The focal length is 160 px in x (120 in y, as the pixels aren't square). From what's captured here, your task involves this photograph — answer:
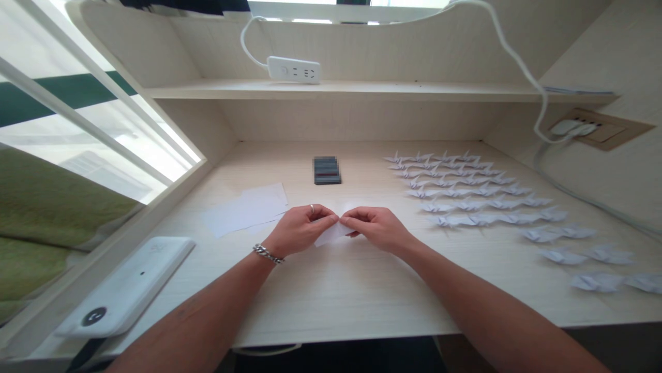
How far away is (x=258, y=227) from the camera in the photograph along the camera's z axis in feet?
1.077

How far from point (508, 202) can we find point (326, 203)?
16.60 inches

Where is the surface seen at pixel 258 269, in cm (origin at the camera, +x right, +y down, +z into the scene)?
(-9.7, 13.4, 20.0)

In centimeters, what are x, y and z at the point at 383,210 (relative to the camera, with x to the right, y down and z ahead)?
(7.1, 4.8, 25.5)

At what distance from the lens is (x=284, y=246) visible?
0.214m

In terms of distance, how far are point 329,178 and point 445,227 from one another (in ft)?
0.990

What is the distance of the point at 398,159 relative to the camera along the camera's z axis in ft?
1.692

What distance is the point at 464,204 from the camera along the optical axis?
36.9 centimetres

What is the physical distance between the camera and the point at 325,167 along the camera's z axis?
1.591 feet

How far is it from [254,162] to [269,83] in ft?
0.936

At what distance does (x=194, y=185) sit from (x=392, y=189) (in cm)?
49.5

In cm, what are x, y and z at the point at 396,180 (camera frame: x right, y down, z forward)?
(15.8, -2.4, 44.2)

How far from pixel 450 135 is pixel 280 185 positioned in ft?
2.283

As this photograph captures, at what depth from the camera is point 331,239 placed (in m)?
0.271

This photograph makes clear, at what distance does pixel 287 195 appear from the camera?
398 millimetres

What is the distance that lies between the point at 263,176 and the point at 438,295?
18.76 inches

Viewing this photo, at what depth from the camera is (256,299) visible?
0.203m

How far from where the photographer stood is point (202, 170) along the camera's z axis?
44.1 centimetres
